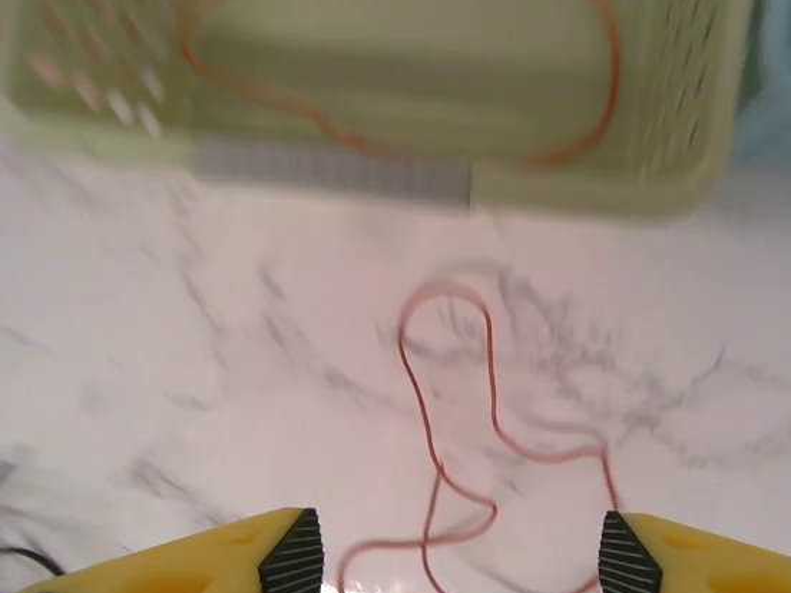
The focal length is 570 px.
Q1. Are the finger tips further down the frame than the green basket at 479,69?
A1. yes

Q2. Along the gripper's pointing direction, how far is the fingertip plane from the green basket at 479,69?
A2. approx. 7.3in

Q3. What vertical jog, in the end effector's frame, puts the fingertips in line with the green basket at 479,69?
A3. up by 2.5in

